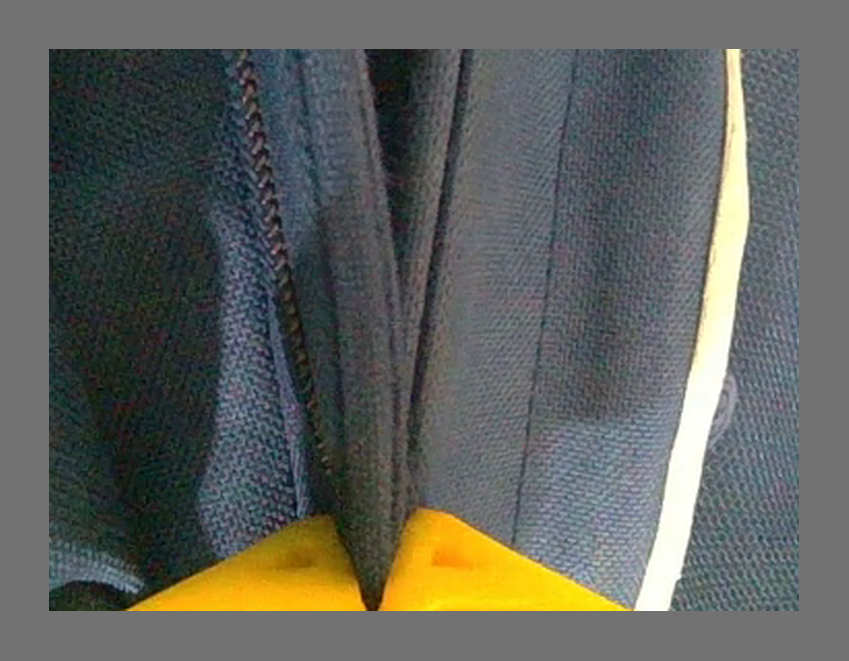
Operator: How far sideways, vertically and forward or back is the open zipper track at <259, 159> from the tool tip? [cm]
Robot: Left: 1.1 cm, up: 4.5 cm, forward: 1.1 cm
